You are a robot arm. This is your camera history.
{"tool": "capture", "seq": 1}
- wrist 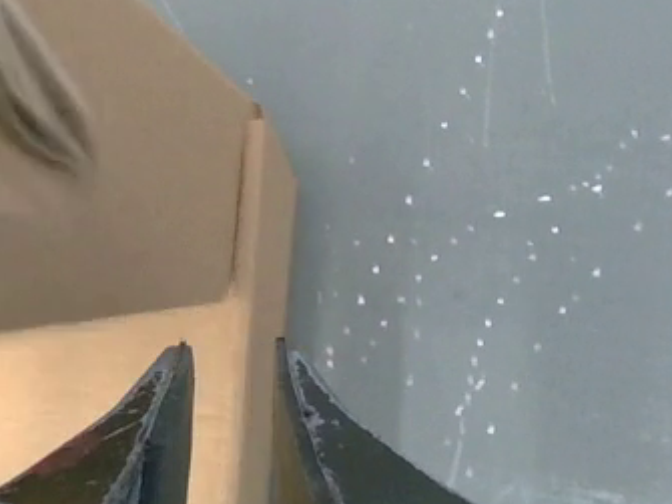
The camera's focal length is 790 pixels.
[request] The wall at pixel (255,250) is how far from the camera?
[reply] 9 in
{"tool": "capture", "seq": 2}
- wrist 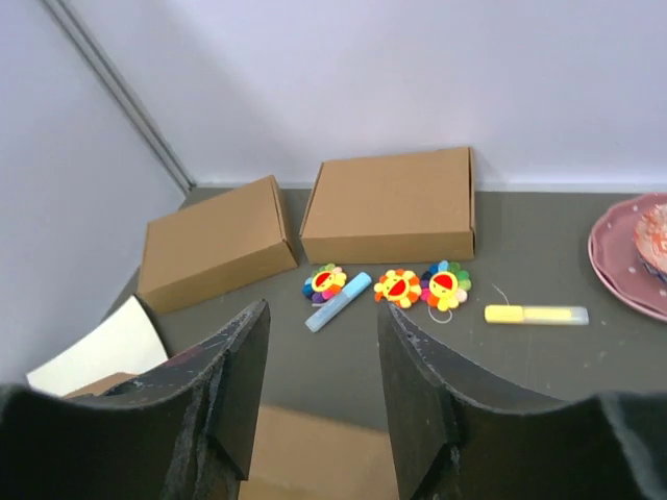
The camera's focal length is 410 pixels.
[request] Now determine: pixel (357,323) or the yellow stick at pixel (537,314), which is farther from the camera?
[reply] pixel (357,323)
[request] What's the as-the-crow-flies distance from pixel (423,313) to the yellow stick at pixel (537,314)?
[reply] 6 in
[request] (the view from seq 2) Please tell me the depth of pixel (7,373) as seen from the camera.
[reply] 26 in
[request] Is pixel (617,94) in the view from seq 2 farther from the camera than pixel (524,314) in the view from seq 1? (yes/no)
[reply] yes
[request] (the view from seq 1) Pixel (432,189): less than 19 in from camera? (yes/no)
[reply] yes
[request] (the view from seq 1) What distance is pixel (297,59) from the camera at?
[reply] 12 in
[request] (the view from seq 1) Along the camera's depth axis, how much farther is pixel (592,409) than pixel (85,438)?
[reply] 6 in
